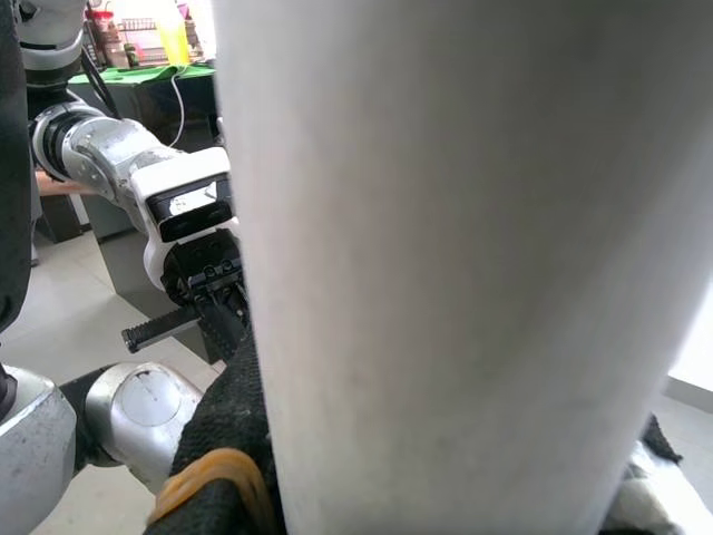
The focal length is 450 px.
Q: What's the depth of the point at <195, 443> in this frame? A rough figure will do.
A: 65 mm from the camera.
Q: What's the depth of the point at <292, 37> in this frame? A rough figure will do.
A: 42 mm from the camera.
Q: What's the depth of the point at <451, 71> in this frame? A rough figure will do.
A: 39 mm from the camera.
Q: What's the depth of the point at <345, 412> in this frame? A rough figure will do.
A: 54 mm from the camera.
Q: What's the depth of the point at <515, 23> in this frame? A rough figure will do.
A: 38 mm from the camera.
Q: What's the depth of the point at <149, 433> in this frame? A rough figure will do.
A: 356 mm from the camera.
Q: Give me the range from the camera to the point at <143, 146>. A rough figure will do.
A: Maybe 310 mm.
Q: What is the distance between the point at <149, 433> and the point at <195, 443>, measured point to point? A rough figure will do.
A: 341 mm
